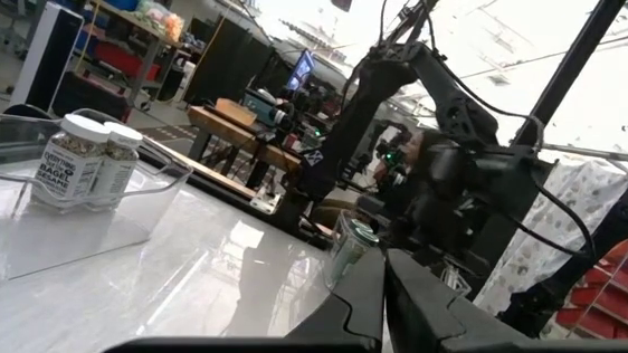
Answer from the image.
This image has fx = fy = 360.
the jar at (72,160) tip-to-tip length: 11 centimetres
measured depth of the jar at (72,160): 41 centimetres
